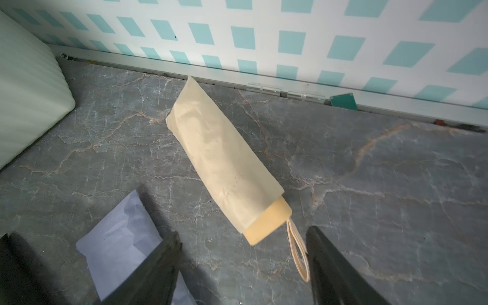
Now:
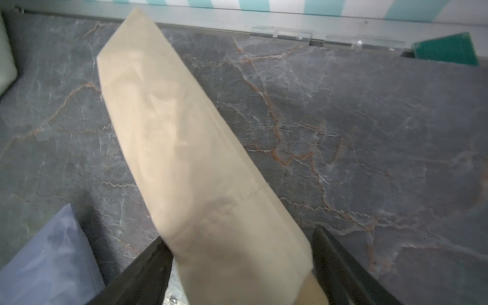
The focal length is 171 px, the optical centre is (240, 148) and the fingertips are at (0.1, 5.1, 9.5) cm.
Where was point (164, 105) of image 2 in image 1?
[214, 127]
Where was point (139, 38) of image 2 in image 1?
[195, 93]
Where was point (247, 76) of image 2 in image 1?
[247, 111]
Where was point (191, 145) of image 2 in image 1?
[230, 145]
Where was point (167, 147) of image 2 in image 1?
[218, 146]
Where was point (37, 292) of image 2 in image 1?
[124, 241]
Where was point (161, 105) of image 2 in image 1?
[212, 127]
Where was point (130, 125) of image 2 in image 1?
[194, 137]
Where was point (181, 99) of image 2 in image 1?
[222, 124]
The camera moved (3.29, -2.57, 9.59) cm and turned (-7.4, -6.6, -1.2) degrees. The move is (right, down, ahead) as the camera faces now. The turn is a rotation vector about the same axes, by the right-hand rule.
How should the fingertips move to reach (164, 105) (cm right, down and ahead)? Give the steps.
Same point in image 1: (214, 127)
Lens distortion: small
Without the rotation = (214, 127) rotated by (7.4, 6.6, 1.2) degrees = (234, 104)
Disparity in x = 234 - 164 = 70 px
Pixels from centre = 234 - 240 = -6 px
Depth = (focal length * move right - pixels from centre * move ahead) / disparity = (171 * 3.29 - (-6) * 9.59) / 70 = (562.59 - (-57.54)) / 70 = 620.13 / 70 = 8.9 cm
Right of the camera = (x - centre x) * depth / focal length = (164 - 240) * 8.9 / 171 = -4.0 cm
Down from the camera = (y - centre y) * depth / focal length = (105 - 148) * 8.9 / 171 = -2.2 cm
Offset = (right, down, depth) - fingertips = (-4.0, -2.2, 8.9) - (0.1, 5.1, 9.5) = (-4.1, -7.3, -0.6) cm
If I closed now, would that point be between the fingertips? no
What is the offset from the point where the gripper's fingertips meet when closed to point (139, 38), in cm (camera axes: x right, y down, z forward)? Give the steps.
Same point in image 1: (195, 93)
Lens distortion: small
Without the rotation = (195, 93) rotated by (7.4, 6.6, 1.2) degrees = (215, 68)
Disparity in x = 215 - 139 = 76 px
Pixels from centre = 215 - 240 = -25 px
Depth = (focal length * move right - pixels from centre * move ahead) / disparity = (171 * 3.29 - (-25) * 9.59) / 76 = (562.59 - (-239.75)) / 76 = 802.34 / 76 = 10.6 cm
Right of the camera: about -6.3 cm
Down from the camera: about -6.4 cm
Offset = (right, down, depth) - fingertips = (-6.3, -6.4, 10.6) - (0.1, 5.1, 9.5) = (-6.4, -11.5, 1.1) cm
If I closed now, would that point be between the fingertips? no
